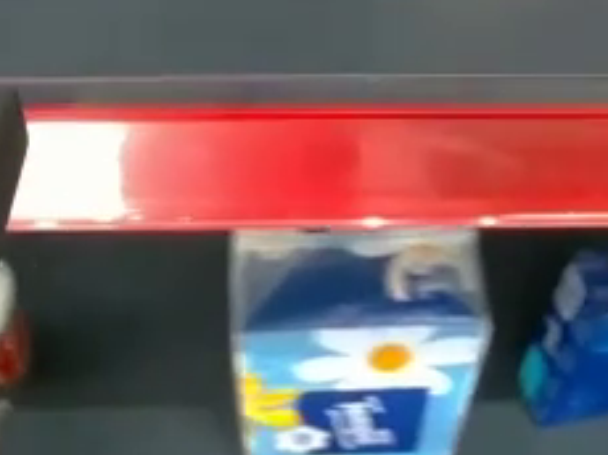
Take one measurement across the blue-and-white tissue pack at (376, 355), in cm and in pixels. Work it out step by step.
Real span ≈ 13.5 cm
Edges: (236, 355), (482, 355)
Span in the image = 482 - 236 = 246 px
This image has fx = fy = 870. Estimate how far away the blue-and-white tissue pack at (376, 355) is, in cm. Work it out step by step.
Depth = focal length · real span / span in the image = 870 · 13.5 / 246 = 47.7 cm
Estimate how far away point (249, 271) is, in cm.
47.8
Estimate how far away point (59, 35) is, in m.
0.279
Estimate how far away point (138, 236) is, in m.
0.747
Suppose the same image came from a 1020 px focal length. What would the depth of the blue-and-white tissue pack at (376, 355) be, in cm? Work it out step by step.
Depth = focal length · real span / span in the image = 1020 · 13.5 / 246 = 56.0 cm
